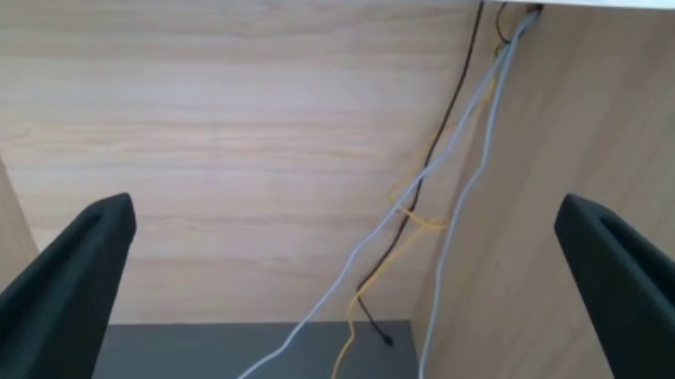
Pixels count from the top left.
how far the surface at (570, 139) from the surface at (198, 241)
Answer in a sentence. The distance is about 663 mm.
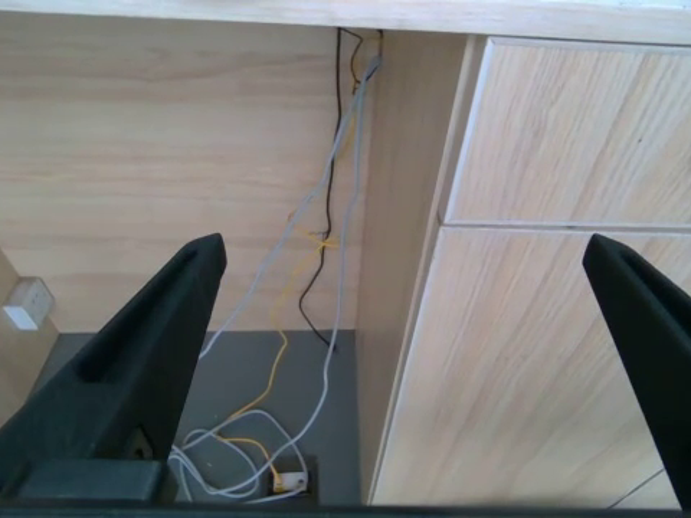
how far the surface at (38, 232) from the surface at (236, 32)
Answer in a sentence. The distance is about 621 mm.
